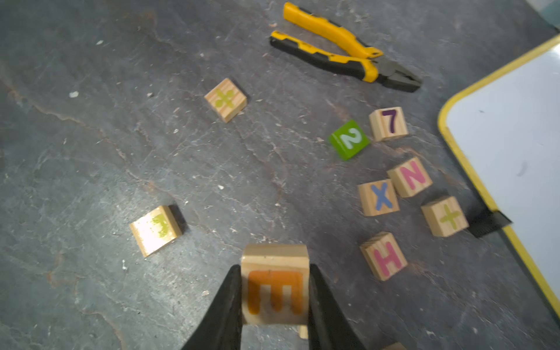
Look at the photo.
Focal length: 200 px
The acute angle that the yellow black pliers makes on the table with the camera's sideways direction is 23 deg.
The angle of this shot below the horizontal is 78 deg.
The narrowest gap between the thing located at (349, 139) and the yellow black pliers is 54 millimeters.
